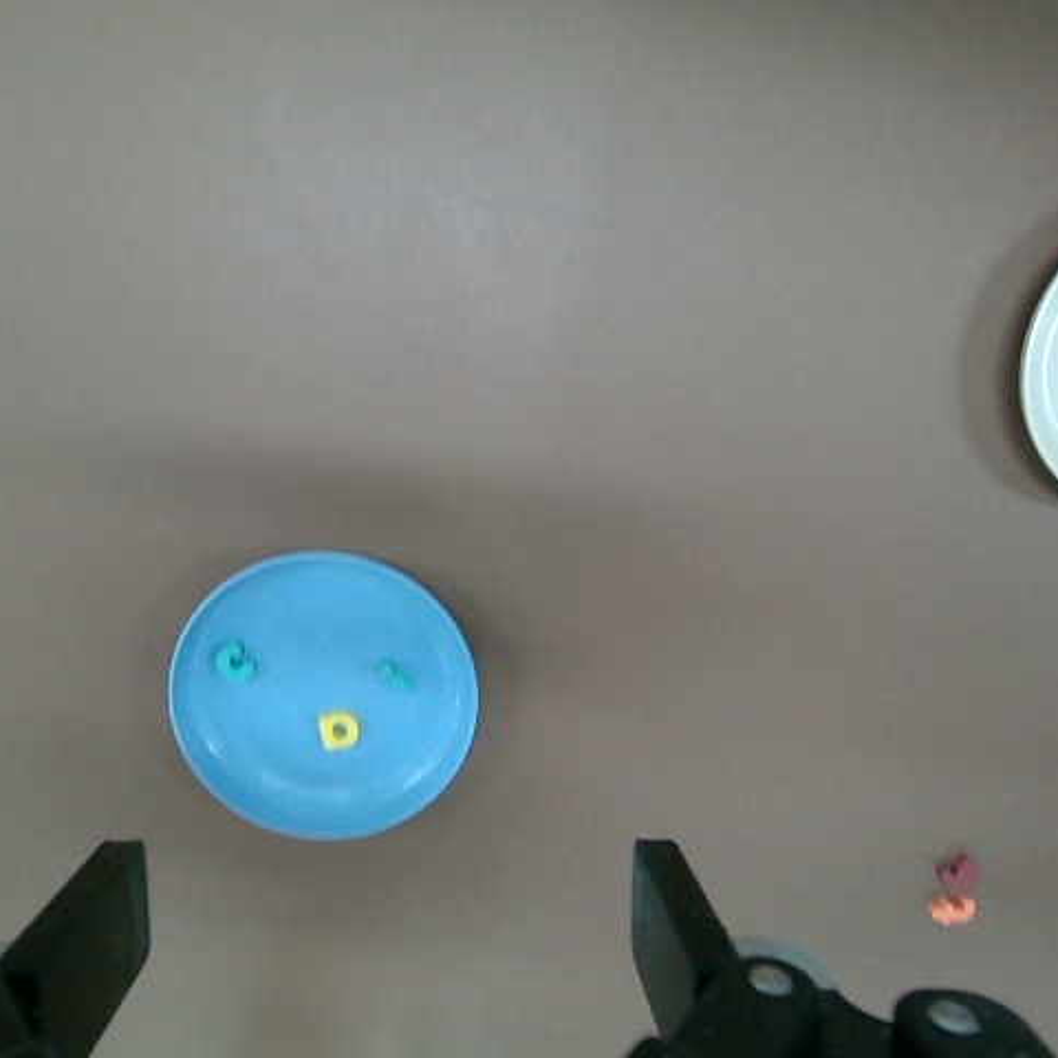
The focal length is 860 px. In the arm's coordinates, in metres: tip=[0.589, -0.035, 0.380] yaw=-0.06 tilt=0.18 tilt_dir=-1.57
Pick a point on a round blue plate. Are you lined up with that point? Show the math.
Round blue plate: at (322, 695)
Where the gripper would land: (421, 475)
Error right in the picture: about -0.070 m
Error up in the picture: about -0.144 m
Picture right, in the arm's axes = (cos(yaw), sin(yaw)) = (cos(-0.06), sin(-0.06)) = (0.998, -0.060)
Picture up, in the arm's axes = (-sin(yaw), cos(yaw)) = (0.060, 0.998)
Move = error right * picture right + error up * picture up = -0.070 * (0.998, -0.060) + (-0.144) * (0.060, 0.998) = (-0.079, -0.140) m
Goal = tip + move = (0.589, -0.035) + (-0.079, -0.140) = (0.510, -0.175) m
Length of the move = sqrt((-0.079)^2 + (-0.140)^2) = 0.161 m
Lined up (within 0.02 m)? 0.161 >= 0.02, so no
